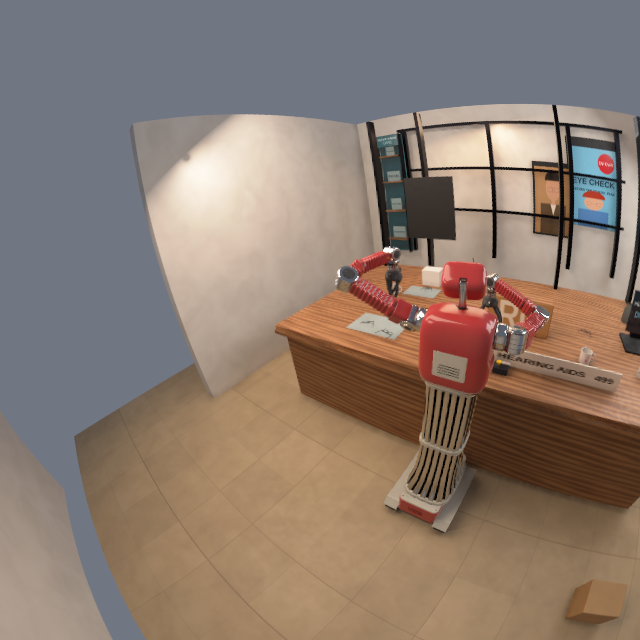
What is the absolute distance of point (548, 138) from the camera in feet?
7.51

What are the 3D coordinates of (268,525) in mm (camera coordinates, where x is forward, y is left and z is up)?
(1655, 367, -1466)

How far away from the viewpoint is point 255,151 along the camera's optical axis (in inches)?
111.97

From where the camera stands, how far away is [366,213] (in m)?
4.65

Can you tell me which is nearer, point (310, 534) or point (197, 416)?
point (310, 534)

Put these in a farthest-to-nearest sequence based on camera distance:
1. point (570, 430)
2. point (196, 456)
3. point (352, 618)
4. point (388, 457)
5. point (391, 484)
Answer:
1. point (196, 456)
2. point (388, 457)
3. point (391, 484)
4. point (570, 430)
5. point (352, 618)

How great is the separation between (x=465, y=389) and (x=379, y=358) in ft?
2.87

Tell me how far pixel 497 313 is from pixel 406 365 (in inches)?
26.57

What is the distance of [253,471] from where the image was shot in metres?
2.13

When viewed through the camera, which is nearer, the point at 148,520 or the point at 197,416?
the point at 148,520

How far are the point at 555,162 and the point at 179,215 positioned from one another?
445.9cm

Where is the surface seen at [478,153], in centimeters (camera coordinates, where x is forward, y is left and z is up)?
(305.5, -218.2, 229.2)

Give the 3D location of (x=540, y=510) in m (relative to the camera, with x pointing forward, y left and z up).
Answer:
(1.254, -1.537, -1.328)

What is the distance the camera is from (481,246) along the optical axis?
144.13 inches

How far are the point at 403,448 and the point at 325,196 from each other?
3.36 meters

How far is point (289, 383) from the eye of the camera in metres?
3.18

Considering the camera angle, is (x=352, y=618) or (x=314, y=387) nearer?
(x=352, y=618)

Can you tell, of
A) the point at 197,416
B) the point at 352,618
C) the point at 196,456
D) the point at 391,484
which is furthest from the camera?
the point at 197,416

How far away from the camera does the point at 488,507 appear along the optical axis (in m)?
1.44

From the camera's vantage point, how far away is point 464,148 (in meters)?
3.15

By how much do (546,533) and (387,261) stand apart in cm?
209.6

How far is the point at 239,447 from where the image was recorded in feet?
7.84

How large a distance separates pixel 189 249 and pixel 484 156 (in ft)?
12.75
